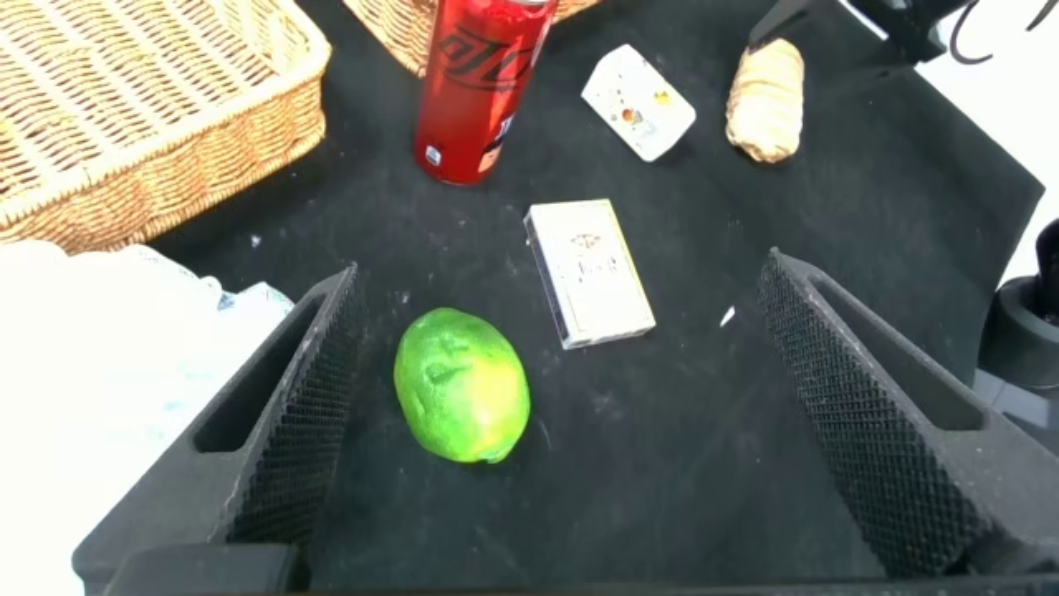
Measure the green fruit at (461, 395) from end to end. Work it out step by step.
Actual size ≈ 7.3 cm
Opposite edges: (461, 312), (461, 461)
Size in pixels = 461 - 312 = 149 px
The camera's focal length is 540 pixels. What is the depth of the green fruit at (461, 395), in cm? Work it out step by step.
Distance from the camera = focal length · actual size / size in pixels = 540 · 7.3 / 149 = 26.5 cm
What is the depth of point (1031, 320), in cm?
44.4
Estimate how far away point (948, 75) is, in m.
0.620
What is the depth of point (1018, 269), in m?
0.531
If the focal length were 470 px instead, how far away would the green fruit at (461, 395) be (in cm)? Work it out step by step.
Distance from the camera = focal length · actual size / size in pixels = 470 · 7.3 / 149 = 23.0 cm
